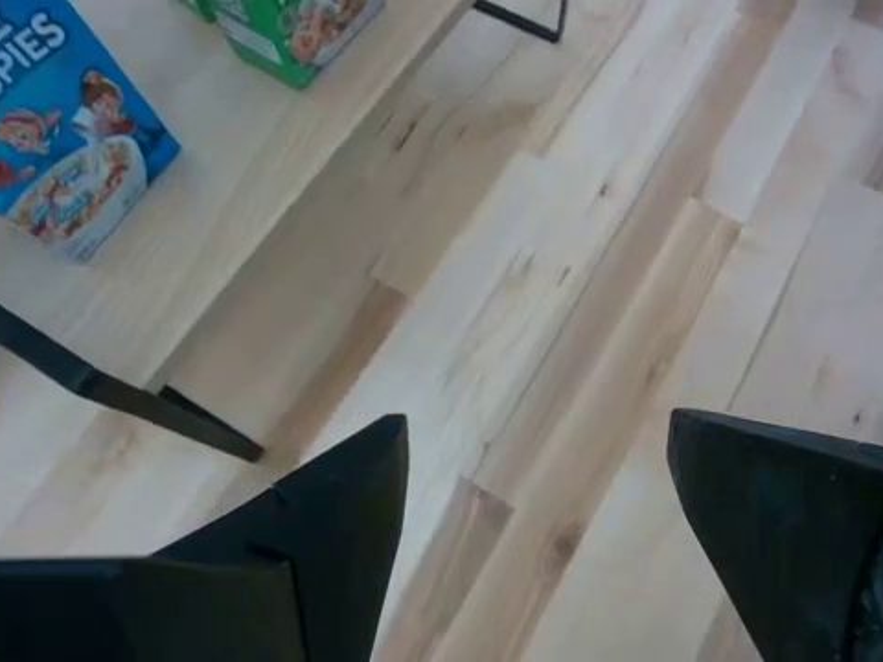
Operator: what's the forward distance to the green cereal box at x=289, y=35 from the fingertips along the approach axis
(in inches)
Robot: 7.6 inches
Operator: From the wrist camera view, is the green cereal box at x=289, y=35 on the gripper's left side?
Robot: Yes
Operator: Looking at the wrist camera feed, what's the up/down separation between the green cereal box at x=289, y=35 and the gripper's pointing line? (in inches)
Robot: 3.6 inches up
